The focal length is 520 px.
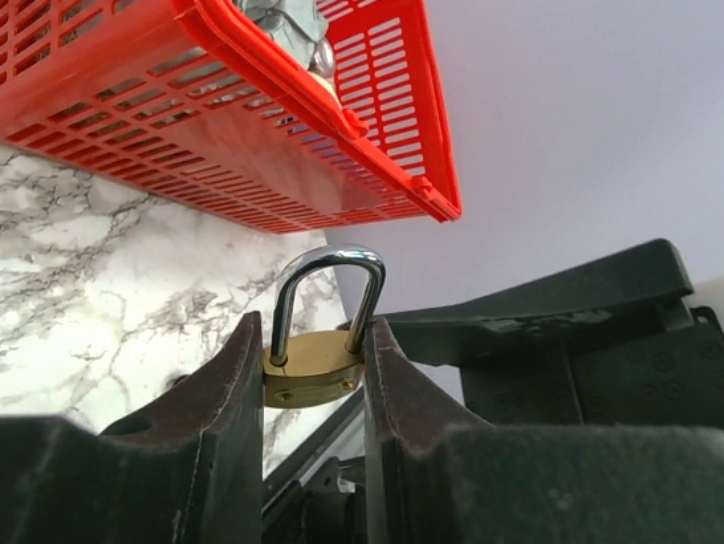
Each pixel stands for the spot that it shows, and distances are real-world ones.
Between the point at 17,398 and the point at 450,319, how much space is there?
315mm

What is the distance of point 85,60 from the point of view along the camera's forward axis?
0.27 m

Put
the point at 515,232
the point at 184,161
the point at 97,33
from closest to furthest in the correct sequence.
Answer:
the point at 97,33 → the point at 184,161 → the point at 515,232

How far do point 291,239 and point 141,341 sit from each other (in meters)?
0.31

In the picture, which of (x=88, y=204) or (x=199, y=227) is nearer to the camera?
(x=88, y=204)

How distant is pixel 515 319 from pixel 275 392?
0.09m

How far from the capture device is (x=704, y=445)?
0.03 meters

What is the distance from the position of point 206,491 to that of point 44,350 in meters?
0.36

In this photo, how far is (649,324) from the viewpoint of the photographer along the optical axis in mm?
190

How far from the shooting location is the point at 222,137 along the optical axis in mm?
361

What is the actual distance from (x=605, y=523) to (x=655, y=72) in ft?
2.52

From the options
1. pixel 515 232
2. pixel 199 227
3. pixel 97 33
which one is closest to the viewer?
pixel 97 33

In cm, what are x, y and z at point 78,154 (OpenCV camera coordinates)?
(-21.5, -8.9, 38.2)

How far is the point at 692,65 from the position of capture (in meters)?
0.64

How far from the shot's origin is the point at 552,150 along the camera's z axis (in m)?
0.72

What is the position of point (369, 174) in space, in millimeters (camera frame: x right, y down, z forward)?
(6, -84, 446)

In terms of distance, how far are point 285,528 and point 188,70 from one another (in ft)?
1.59

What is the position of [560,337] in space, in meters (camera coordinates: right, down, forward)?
(0.077, 0.025, 0.204)

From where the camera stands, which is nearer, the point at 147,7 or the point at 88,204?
the point at 147,7

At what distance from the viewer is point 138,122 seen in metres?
0.33

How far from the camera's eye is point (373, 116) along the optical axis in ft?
2.15

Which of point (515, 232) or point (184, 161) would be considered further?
point (515, 232)

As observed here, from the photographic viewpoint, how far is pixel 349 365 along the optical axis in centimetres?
14.3
